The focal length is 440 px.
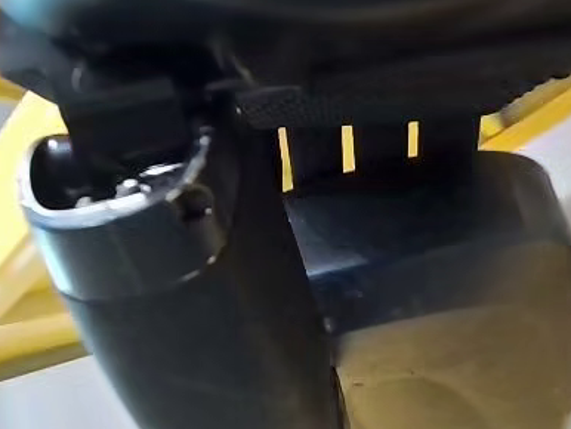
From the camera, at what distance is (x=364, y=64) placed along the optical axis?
56 mm

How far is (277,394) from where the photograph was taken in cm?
7.4

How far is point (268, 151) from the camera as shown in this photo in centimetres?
7.7

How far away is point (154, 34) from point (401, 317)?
63 mm

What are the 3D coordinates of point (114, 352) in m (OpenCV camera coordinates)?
(-0.025, 0.020, 0.068)

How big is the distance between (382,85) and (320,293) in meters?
0.04

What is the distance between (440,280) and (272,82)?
50 millimetres

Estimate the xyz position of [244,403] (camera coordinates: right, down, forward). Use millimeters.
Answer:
(-7, 31, 73)

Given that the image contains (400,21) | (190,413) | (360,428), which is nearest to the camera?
(400,21)

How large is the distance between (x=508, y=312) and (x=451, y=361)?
1.5 cm

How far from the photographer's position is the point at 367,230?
3.67 inches

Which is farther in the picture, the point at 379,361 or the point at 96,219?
the point at 379,361

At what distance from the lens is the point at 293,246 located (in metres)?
0.07

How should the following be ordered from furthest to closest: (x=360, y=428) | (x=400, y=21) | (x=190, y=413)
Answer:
(x=360, y=428) > (x=190, y=413) > (x=400, y=21)

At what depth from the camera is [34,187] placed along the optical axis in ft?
0.22

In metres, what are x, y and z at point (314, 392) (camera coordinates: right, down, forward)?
(0.005, 0.032, 0.078)

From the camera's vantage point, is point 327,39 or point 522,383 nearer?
point 327,39

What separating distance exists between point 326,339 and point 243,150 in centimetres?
3.9

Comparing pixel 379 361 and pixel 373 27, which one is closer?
pixel 373 27

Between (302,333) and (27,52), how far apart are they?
0.06 metres

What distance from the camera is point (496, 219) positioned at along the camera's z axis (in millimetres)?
87

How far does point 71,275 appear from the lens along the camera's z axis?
0.208 feet

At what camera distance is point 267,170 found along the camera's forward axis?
0.225ft
